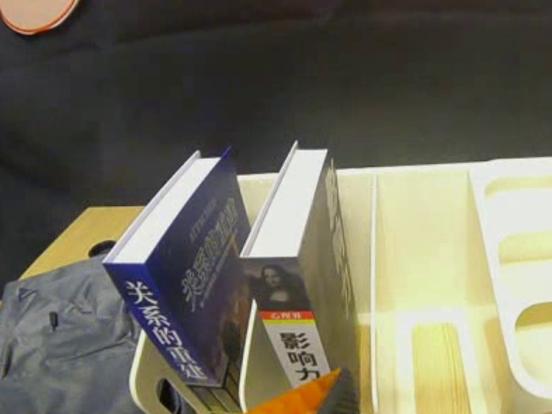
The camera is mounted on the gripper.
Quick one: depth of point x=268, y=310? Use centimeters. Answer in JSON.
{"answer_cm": 24}
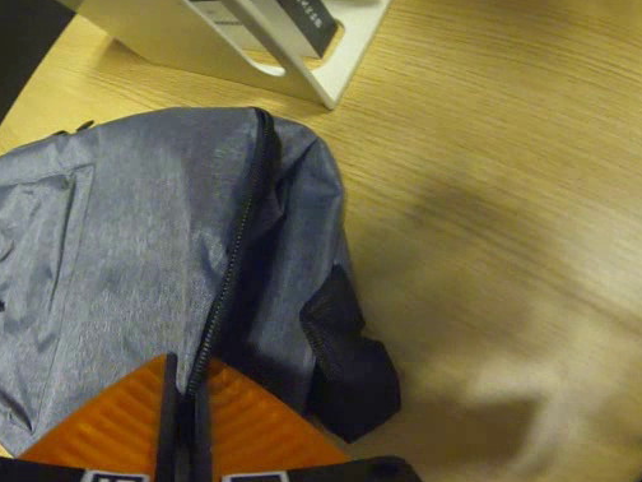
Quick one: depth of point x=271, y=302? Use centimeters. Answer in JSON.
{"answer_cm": 18}
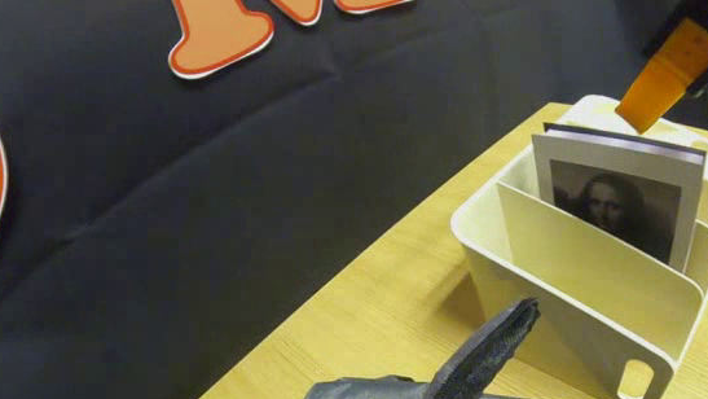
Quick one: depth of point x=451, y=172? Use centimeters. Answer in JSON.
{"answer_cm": 78}
